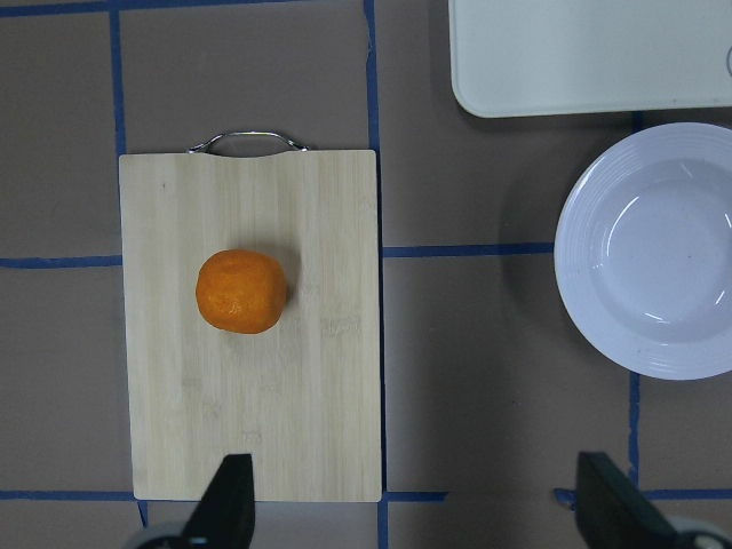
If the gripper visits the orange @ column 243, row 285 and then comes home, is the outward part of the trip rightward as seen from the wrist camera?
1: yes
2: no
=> 2
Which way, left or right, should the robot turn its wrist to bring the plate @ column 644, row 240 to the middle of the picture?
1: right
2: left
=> 1
